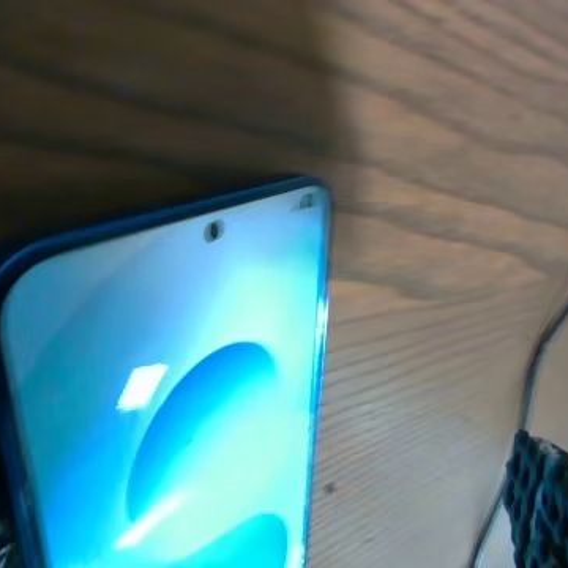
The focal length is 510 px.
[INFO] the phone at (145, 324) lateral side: left
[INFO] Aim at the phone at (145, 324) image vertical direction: up
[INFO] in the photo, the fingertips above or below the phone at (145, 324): below
